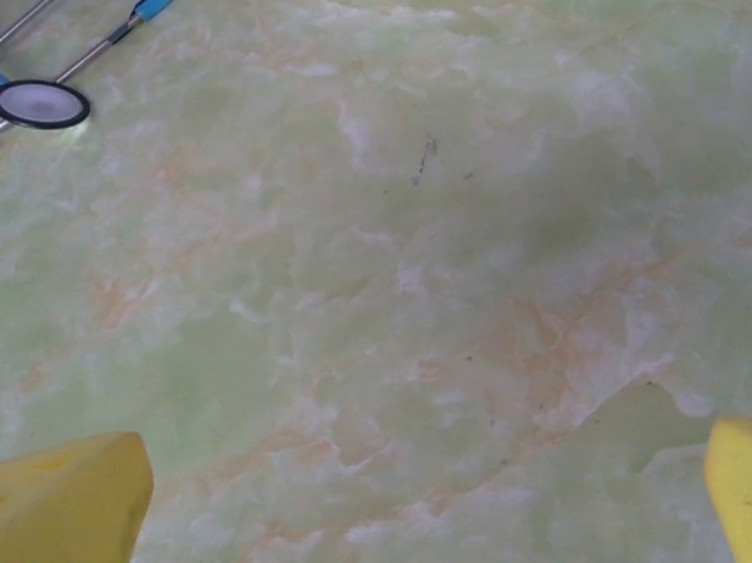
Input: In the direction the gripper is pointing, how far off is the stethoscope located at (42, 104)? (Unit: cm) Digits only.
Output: 23.7
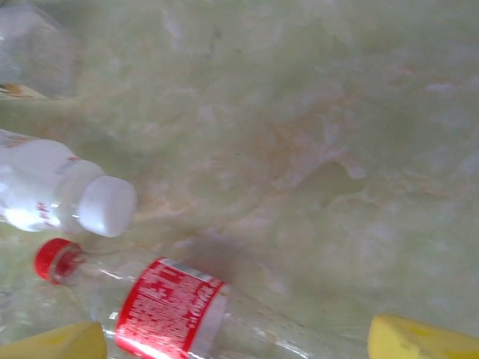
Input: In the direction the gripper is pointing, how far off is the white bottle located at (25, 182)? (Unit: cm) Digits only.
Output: 13.2
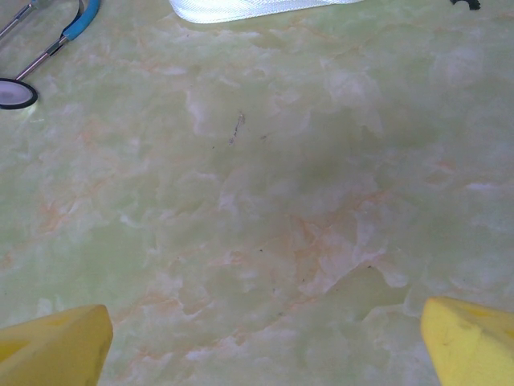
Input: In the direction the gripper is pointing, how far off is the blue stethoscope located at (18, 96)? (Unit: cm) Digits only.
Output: 22.2
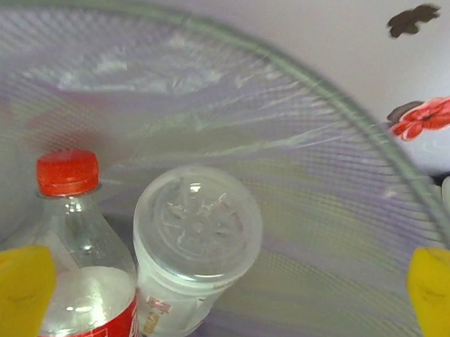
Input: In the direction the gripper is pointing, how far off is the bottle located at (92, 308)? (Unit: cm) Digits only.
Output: 4.0
